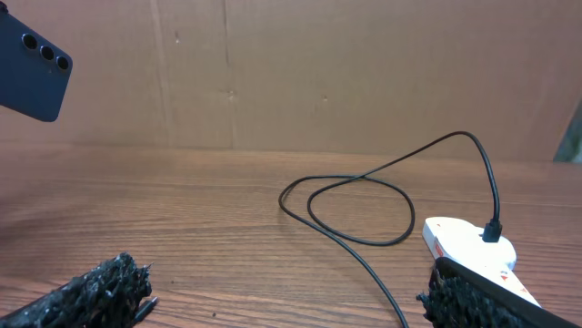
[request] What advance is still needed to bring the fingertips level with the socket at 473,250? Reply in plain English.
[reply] That'd be 0.175 metres.
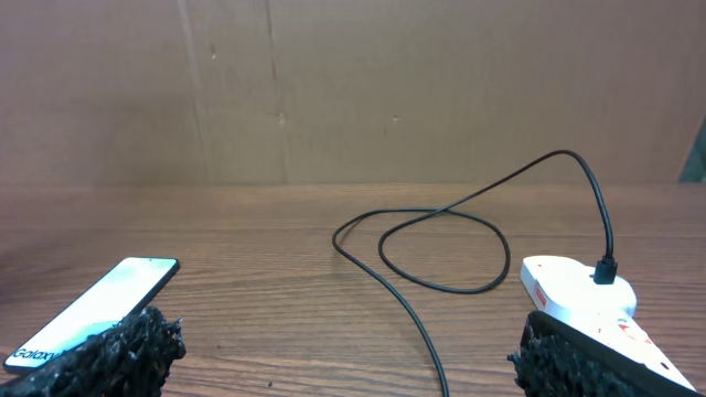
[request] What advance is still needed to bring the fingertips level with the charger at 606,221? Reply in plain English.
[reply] That'd be 0.184 metres.
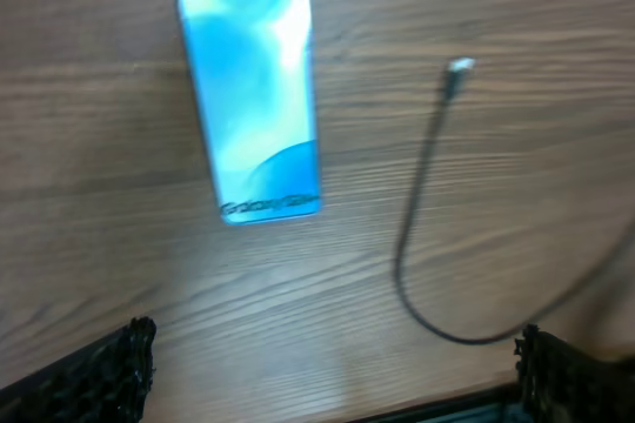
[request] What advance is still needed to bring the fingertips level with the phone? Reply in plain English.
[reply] That'd be 0.188 metres.
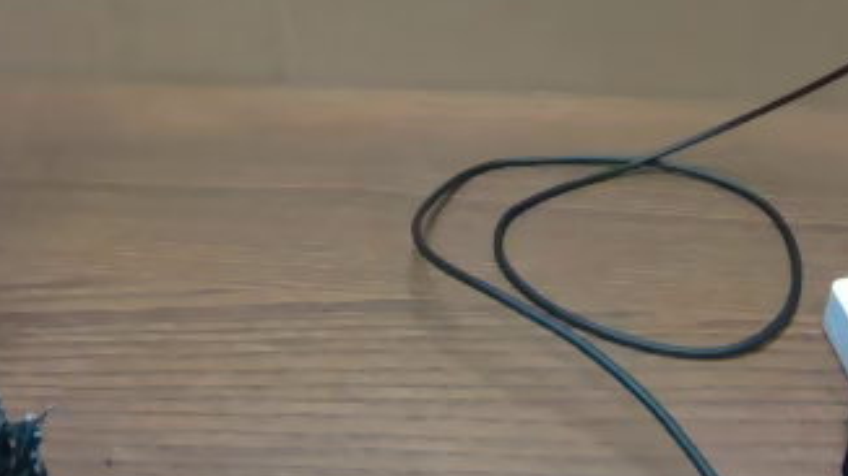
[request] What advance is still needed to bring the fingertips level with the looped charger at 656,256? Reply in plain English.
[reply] That'd be 0.303 metres.
